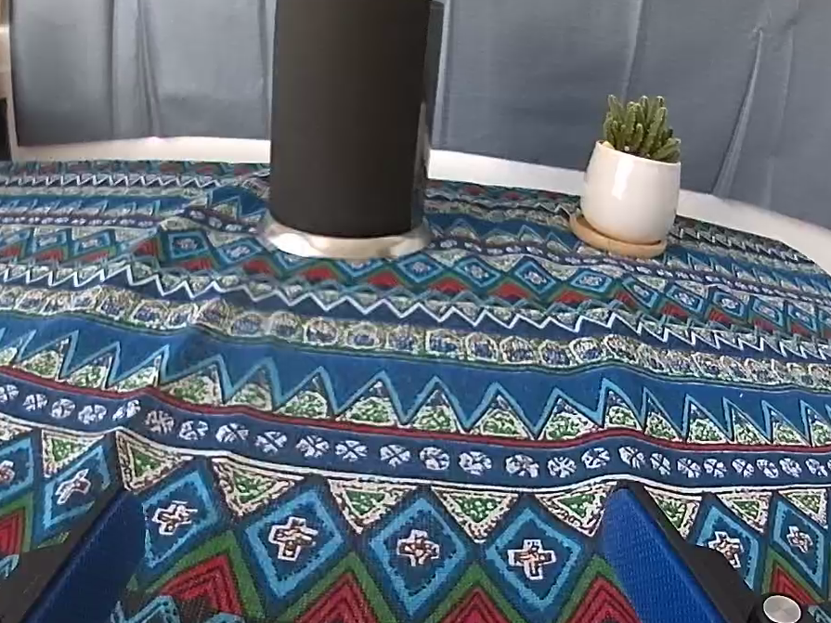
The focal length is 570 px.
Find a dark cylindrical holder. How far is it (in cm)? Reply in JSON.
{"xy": [355, 53], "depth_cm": 29.8}
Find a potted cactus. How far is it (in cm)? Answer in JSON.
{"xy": [633, 179], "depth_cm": 38.0}
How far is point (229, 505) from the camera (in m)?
0.171
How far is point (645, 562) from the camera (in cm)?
8.9
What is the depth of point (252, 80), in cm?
60.4
